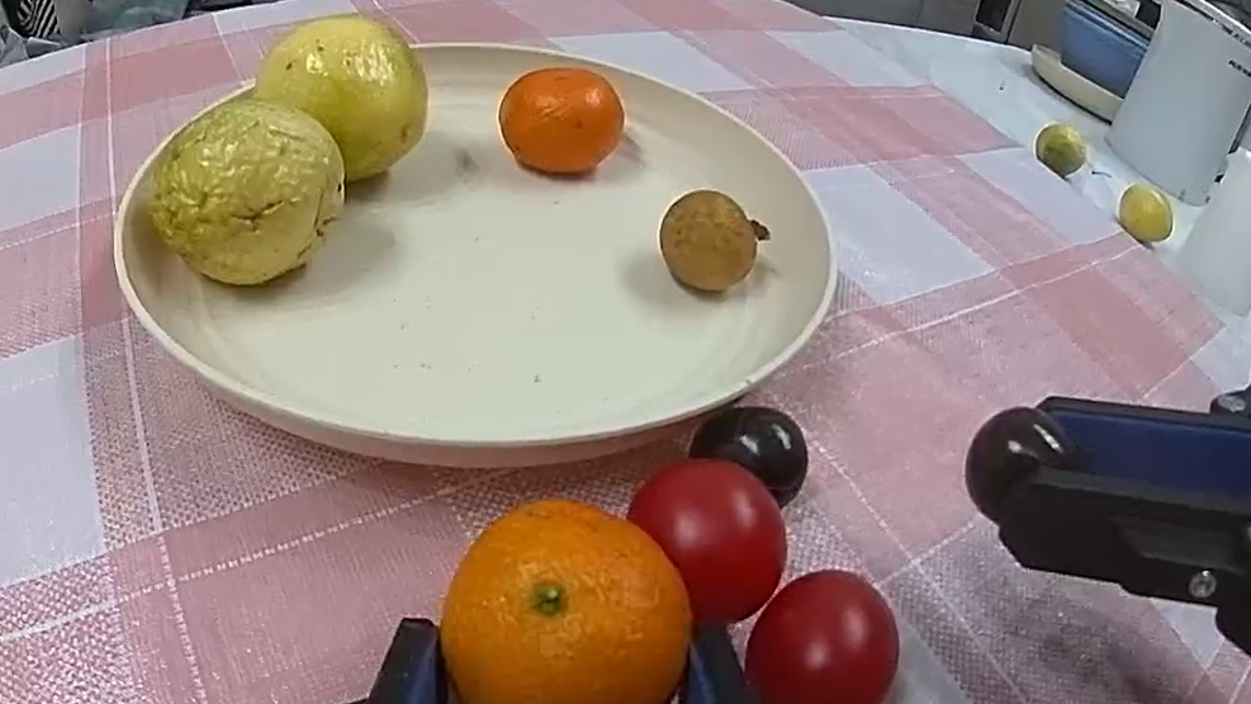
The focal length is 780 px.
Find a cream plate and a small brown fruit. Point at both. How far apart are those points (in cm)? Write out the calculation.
Cream plate: at (487, 312), depth ≈ 20.1 cm
Small brown fruit: at (711, 239), depth ≈ 20.0 cm
Gap in the image plane ≈ 6.3 cm
Depth gap = 20.1 - 20.0 = 0.1 cm
Straight-line distance = sqrt(gap in the image plane^2 + depth gap^2) = sqrt(6.3^2 + 0.1^2) = 6.3 cm
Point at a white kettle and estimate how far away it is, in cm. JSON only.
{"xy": [1184, 107], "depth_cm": 58.8}
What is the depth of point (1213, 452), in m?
0.12
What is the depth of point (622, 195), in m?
0.24
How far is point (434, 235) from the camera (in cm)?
22.1
